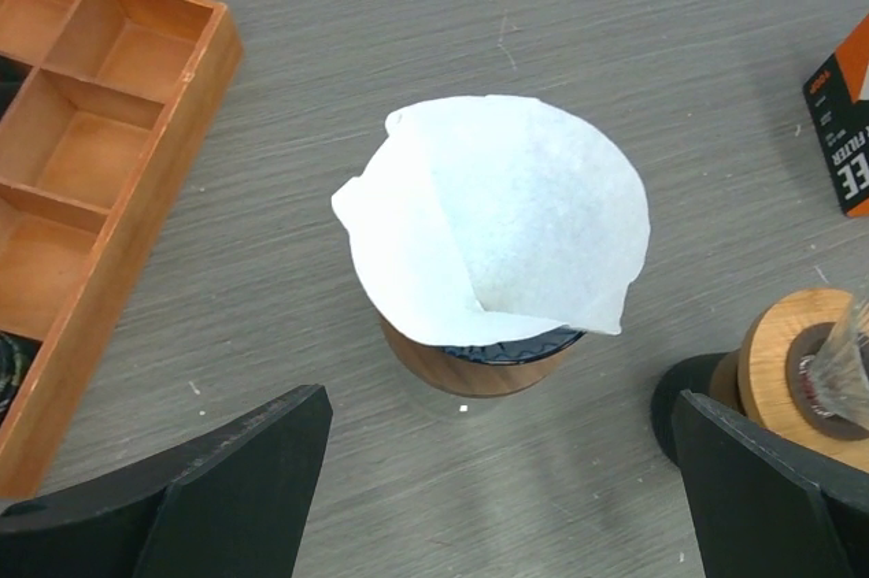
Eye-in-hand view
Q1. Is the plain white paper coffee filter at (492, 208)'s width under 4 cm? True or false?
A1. False

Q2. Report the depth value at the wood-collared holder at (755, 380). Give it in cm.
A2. 29.1

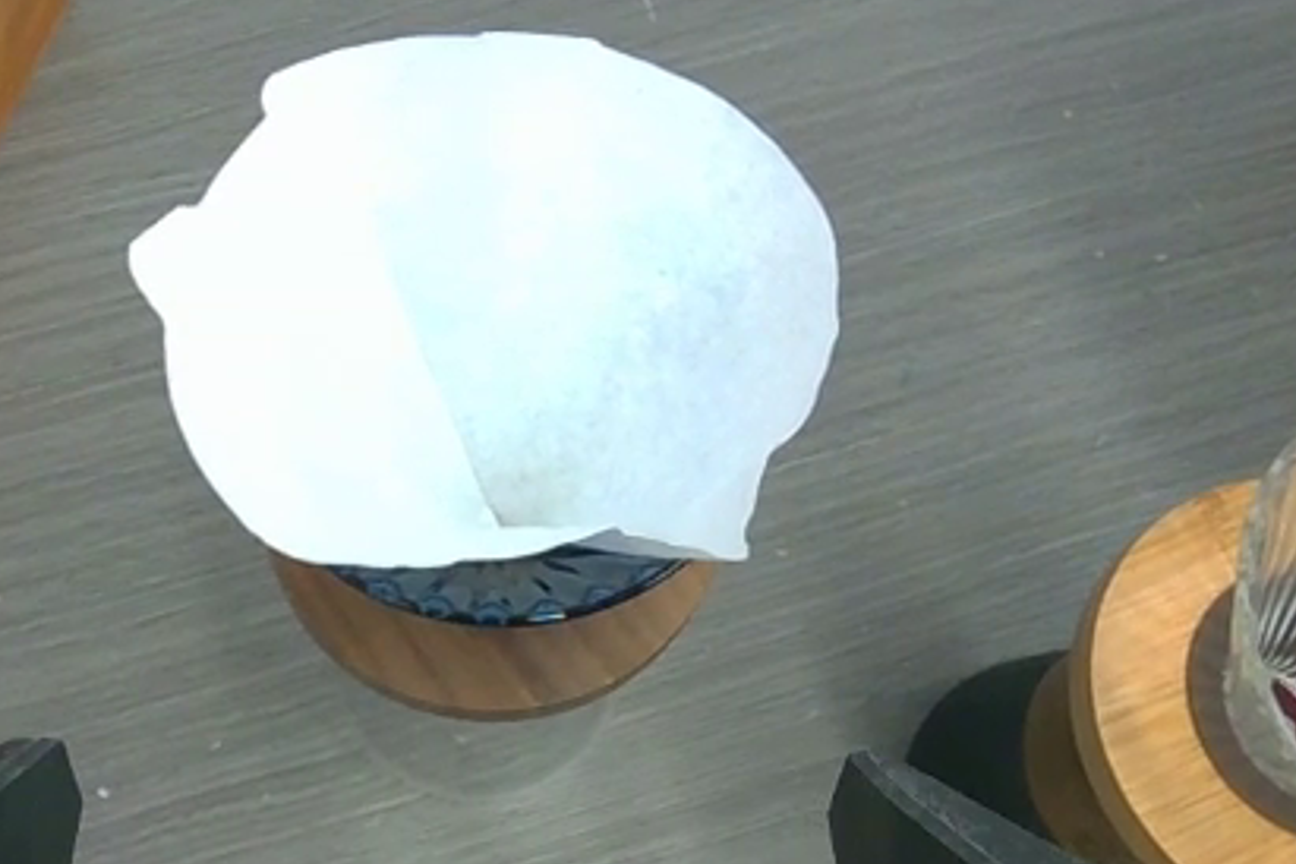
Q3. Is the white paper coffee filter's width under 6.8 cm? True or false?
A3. False

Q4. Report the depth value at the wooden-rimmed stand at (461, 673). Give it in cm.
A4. 27.7

